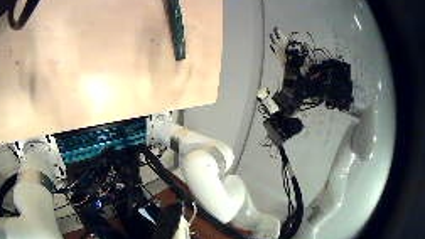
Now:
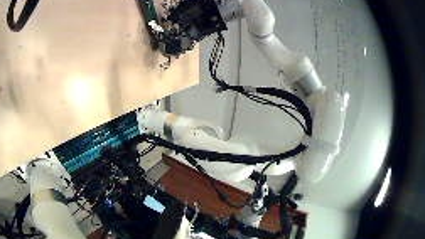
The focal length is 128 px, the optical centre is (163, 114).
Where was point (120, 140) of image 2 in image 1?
[124, 144]
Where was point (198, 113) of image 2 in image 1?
[209, 135]
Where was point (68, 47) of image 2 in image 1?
[92, 41]
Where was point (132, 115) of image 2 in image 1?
[142, 121]
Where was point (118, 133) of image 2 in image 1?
[124, 137]
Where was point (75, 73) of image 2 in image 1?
[93, 66]
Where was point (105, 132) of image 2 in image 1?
[111, 131]
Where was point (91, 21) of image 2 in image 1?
[119, 20]
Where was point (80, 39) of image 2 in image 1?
[105, 35]
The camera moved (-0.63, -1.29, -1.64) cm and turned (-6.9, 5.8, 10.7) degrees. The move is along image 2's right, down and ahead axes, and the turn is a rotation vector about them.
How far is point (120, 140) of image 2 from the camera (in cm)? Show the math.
Same point in image 1: (124, 144)
Lens distortion: small
Without the rotation = (124, 144) rotated by (6.9, -5.8, -10.7) degrees = (116, 137)
Disparity in x = 116 - 120 = -4 px, too small to triangulate
Depth by eye: about 48.0 cm
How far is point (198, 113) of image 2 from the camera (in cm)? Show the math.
Same point in image 1: (209, 135)
Lens distortion: small
Without the rotation = (209, 135) rotated by (6.9, -5.8, -10.7) degrees = (196, 112)
Disparity in x = 196 - 198 = -2 px, too small to triangulate
Depth by eye: about 137.5 cm
